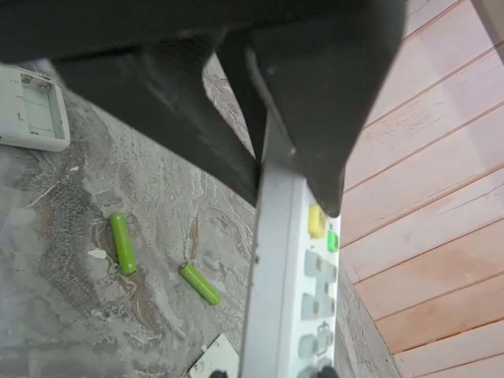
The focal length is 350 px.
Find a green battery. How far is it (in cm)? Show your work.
Position in the image: (187, 270)
Opposite edges: (182, 265), (218, 303)
Size in the image = √((218 - 182)² + (303 - 265)²) = 52 px
Actual size ≈ 4.4 cm
Distance = focal length × actual size / size in the image = 350 × 4.4 / 52 = 29.6 cm
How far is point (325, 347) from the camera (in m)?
0.098
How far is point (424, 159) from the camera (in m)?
0.528
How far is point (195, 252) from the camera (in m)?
0.314
